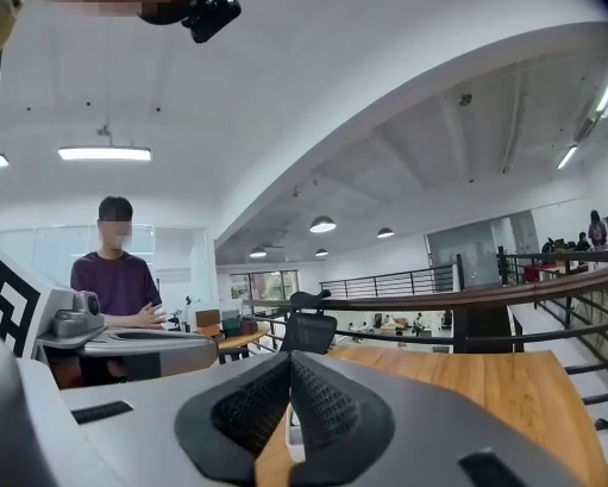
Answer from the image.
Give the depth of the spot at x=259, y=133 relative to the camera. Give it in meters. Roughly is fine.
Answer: The spot at x=259, y=133 lies at roughly 2.09 meters from the camera.
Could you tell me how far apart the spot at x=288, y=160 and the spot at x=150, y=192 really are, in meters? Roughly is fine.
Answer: The spot at x=288, y=160 and the spot at x=150, y=192 are 2.68 meters apart.
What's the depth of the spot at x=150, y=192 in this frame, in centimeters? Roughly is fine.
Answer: In this image, the depth of the spot at x=150, y=192 is roughly 251 centimeters.
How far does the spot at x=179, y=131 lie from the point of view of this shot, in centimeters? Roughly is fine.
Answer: From the lens, the spot at x=179, y=131 is about 222 centimeters away.
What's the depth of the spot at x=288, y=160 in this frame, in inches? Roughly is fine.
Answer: From where the picture was taken, the spot at x=288, y=160 is about 62 inches away.
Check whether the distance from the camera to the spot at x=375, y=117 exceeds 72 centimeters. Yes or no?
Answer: Yes
